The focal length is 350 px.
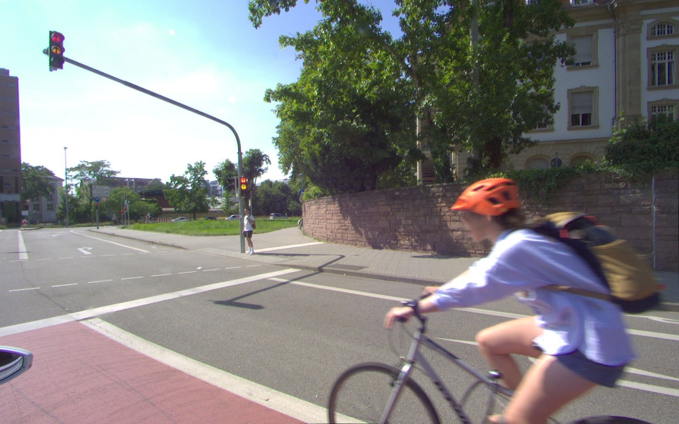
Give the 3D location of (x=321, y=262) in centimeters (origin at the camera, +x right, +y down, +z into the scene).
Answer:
(-59, 136, 1117)

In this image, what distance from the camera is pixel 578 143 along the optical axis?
25.9 metres

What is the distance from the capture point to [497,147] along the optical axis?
52.8ft

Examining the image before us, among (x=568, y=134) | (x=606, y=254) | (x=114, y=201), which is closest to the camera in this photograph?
(x=606, y=254)

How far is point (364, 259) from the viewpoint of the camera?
1154 cm

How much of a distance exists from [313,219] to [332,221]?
3088 mm

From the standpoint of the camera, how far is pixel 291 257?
13072 mm

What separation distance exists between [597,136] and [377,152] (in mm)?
21331

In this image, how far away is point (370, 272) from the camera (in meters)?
9.18

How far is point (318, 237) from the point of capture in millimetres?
20029

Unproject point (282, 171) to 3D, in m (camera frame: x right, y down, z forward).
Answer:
(-6.48, -5.06, 39.02)

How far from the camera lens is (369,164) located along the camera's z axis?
15170 millimetres

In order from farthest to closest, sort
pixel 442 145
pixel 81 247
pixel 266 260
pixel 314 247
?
pixel 81 247, pixel 314 247, pixel 266 260, pixel 442 145

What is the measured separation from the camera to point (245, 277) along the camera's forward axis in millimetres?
9026

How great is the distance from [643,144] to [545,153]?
19469mm

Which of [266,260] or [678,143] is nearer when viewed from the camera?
[678,143]

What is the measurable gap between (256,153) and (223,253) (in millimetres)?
40028

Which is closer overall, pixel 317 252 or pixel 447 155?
pixel 447 155

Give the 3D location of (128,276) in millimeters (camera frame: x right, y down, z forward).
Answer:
(-5527, 1471, 9077)

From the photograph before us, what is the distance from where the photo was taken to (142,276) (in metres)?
9.24

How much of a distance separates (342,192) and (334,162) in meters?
1.98

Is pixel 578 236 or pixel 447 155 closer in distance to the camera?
pixel 578 236

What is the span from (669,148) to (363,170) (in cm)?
1012
